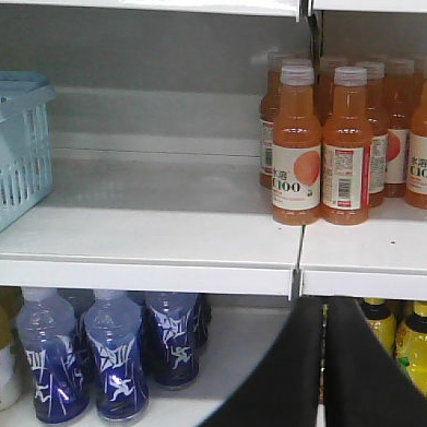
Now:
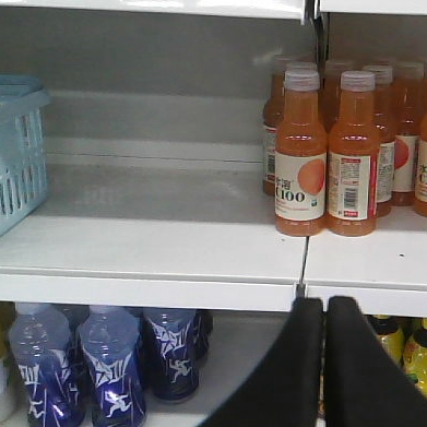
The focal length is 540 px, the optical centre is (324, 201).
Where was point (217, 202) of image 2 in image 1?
[216, 194]
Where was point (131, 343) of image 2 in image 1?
[134, 329]
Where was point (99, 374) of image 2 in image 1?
[104, 358]
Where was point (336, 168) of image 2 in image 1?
[331, 160]
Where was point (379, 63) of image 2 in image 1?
[371, 60]
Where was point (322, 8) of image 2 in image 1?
[316, 6]
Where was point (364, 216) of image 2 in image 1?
[357, 206]
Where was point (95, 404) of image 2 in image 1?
[99, 388]
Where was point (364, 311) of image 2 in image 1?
[358, 299]
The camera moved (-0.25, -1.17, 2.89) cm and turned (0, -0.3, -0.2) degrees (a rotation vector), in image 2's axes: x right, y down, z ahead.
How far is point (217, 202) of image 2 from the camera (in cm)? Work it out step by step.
Match in image 1: (216, 194)
Lens distortion: small
Without the rotation = (216, 194) rotated by (0, 0.3, 0.2) degrees = (219, 194)
Shift in y = 194 - 202 = -8 px, too small to triangulate
Depth ≈ 75.7 cm
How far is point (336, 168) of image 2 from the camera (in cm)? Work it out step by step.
Match in image 1: (331, 160)
Lens distortion: small
Without the rotation = (331, 160) rotated by (0, 0.3, 0.2) degrees = (334, 160)
Shift in y = 160 - 168 = -8 px, too small to triangulate
Depth ≈ 64.1 cm
